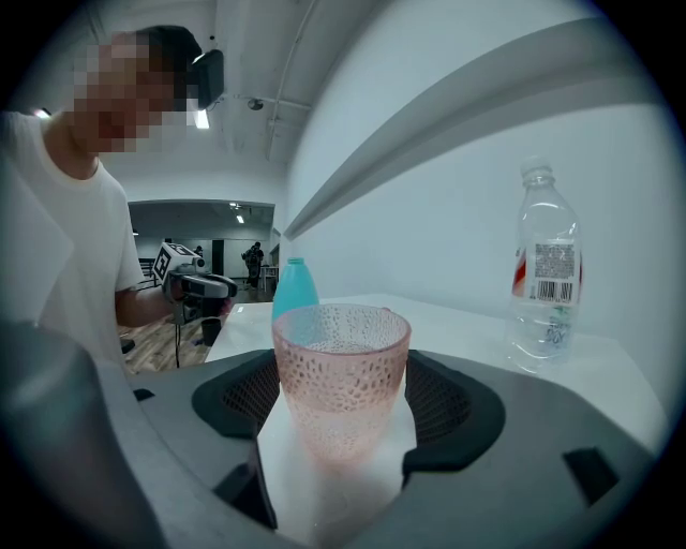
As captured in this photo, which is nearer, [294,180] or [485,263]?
[485,263]

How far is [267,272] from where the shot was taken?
4.444 m

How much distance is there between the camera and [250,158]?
2.836m

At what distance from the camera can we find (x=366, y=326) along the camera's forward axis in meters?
0.102

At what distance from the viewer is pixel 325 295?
149.5 centimetres

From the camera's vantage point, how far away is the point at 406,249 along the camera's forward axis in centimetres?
66.4

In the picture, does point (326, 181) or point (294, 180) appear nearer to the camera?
point (326, 181)

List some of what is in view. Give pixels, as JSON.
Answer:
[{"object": "clear water bottle", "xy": [545, 272]}, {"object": "dimpled cup", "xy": [341, 353]}]

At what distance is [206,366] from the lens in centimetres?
5.6

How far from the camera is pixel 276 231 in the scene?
3264mm

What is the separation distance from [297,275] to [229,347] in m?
0.169

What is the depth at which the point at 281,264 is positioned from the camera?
10.683ft

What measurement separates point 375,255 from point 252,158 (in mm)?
3823

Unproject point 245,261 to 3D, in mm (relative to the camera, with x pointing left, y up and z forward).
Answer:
(2761, 355, 4272)

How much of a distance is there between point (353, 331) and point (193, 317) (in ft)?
1.177

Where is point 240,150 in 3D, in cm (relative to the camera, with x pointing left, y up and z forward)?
(220.3, 267.5, 269.0)

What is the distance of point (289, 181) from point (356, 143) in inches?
87.55

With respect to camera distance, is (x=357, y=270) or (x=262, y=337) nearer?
(x=262, y=337)
